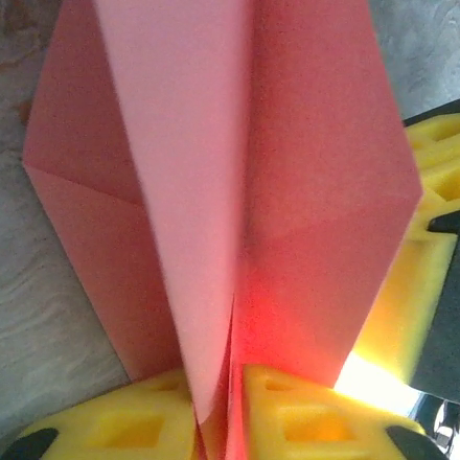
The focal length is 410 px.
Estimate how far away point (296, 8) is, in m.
0.062
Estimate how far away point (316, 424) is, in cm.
7.1
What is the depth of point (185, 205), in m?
0.059
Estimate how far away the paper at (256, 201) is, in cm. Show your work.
True size ≈ 5.6 cm
Opposite edges: (69, 256), (411, 157)
Size in the image = √((411 - 69)² + (256 - 157)²) = 356 px
Depth = focal length × true size / size in the image = 410 × 5.6 / 356 = 6.4 cm
